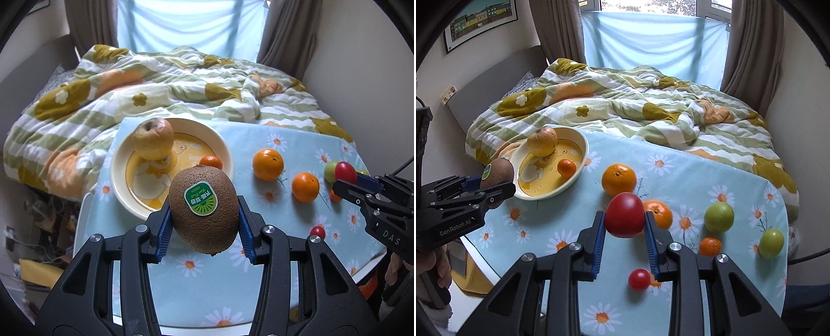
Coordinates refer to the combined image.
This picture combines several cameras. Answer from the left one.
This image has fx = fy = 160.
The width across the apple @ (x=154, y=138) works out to 2.8 inches.
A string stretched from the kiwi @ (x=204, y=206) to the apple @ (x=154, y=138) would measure 6.4 inches.
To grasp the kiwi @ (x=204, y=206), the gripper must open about 1.7 inches.
